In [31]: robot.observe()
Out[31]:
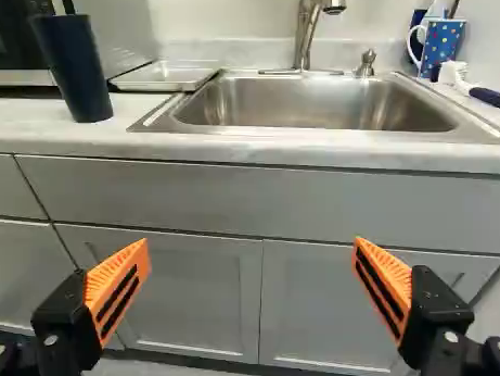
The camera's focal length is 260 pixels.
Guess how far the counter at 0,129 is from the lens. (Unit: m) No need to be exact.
0.46
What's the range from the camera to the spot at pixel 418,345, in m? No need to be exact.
0.11
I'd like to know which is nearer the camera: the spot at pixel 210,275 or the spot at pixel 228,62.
spot at pixel 210,275
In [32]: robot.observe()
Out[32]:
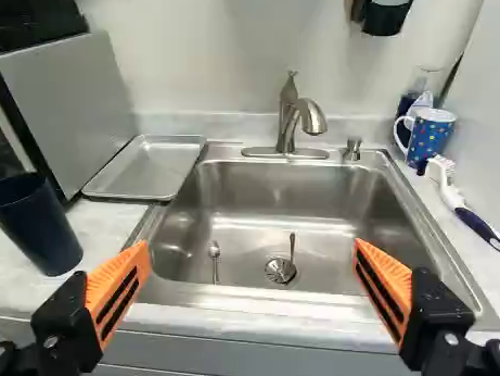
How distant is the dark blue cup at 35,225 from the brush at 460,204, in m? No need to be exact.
0.82
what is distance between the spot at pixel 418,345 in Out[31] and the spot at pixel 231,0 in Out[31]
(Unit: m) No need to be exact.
0.98
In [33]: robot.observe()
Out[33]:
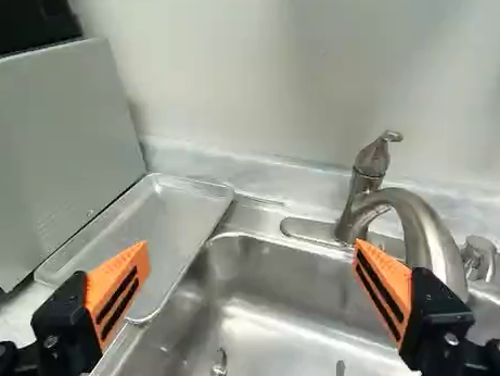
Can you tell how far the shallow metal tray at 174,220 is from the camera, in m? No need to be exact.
0.54
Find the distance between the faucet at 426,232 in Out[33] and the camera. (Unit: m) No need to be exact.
0.25
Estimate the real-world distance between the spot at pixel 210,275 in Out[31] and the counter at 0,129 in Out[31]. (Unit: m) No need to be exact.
0.51
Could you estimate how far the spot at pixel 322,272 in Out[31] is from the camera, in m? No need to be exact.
0.56
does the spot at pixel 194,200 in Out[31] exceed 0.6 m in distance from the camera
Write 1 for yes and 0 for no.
0
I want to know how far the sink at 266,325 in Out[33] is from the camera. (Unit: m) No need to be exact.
0.57
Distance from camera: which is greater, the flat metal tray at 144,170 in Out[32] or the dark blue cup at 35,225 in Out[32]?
flat metal tray
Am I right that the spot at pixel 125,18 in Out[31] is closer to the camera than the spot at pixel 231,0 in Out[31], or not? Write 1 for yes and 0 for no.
1
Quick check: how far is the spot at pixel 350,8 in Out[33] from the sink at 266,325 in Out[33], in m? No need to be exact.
0.61
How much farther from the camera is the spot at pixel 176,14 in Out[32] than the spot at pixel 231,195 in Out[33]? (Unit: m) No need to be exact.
0.11
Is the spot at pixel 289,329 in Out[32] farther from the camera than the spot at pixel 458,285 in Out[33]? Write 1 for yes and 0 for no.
1
